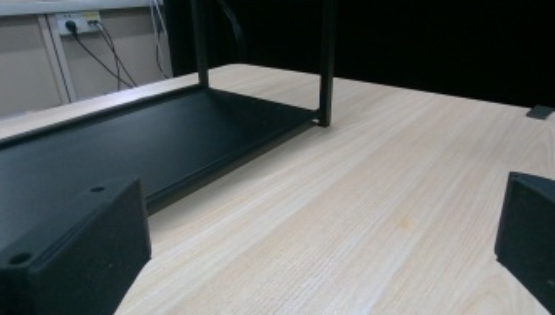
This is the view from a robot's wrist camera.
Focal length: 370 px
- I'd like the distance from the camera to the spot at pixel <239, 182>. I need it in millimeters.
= 278
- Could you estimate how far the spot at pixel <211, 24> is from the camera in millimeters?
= 1456
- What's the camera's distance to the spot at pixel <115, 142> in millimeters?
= 339
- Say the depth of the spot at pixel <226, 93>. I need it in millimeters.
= 462
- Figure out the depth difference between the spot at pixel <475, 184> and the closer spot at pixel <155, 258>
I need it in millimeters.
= 59
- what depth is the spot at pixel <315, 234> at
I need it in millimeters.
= 216
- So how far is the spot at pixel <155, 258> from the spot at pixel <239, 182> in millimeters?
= 91
